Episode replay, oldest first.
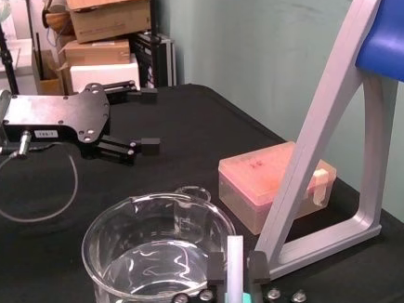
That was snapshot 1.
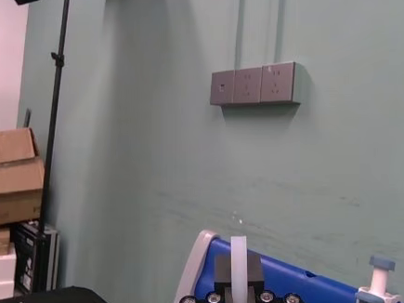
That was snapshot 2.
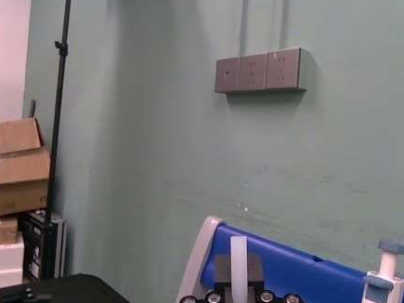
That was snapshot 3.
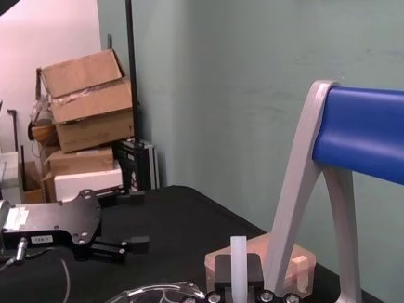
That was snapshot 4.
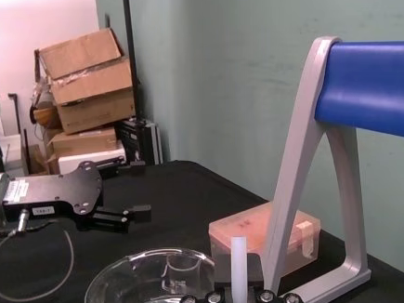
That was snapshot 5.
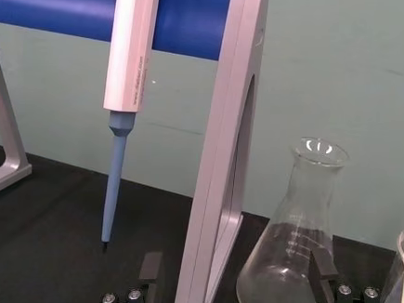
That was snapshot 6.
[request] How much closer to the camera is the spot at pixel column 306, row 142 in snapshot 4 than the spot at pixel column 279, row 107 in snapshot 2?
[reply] 51.9 cm.
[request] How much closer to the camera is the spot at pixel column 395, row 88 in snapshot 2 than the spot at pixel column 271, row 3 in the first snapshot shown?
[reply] 35.6 cm.
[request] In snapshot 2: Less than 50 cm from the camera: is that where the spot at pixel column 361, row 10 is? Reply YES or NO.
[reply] NO.
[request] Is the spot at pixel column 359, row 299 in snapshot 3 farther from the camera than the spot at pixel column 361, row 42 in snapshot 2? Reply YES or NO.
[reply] NO.
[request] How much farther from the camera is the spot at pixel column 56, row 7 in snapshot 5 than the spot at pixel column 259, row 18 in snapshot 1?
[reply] 135.5 cm.
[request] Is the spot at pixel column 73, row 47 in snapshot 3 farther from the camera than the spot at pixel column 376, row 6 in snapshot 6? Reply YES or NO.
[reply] YES.
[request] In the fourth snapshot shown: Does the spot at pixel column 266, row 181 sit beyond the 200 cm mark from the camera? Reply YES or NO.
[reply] NO.
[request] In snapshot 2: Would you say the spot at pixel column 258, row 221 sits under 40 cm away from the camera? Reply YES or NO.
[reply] NO.
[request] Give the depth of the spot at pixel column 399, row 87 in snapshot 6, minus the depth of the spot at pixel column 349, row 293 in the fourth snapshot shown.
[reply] 14.8 cm.
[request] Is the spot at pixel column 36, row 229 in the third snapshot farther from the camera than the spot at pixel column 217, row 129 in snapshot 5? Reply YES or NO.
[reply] YES.
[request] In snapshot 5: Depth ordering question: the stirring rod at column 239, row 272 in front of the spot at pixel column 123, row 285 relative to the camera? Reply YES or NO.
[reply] YES.
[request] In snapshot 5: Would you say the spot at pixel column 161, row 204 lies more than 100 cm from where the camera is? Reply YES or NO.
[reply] NO.
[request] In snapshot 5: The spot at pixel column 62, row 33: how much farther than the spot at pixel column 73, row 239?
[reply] 192.4 cm.
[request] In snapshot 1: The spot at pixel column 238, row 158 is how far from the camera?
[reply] 44.5 cm.
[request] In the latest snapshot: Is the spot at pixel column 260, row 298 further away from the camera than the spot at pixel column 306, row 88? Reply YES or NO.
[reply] NO.
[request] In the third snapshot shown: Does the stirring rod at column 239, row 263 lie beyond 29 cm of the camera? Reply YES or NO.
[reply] NO.
